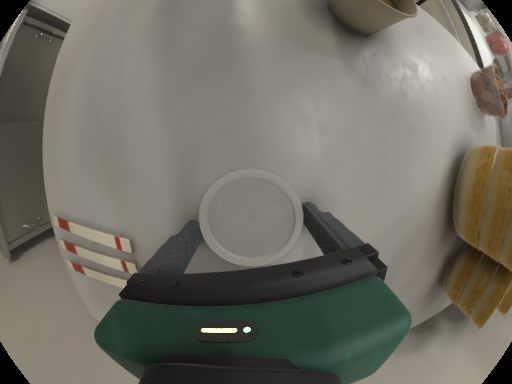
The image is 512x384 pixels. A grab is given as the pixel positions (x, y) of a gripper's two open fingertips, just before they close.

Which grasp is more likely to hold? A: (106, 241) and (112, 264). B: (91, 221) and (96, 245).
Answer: B

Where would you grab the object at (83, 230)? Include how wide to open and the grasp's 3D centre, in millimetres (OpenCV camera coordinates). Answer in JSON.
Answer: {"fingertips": [[81, 218], [88, 242]], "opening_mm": 44, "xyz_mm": [-278, 63, 190]}

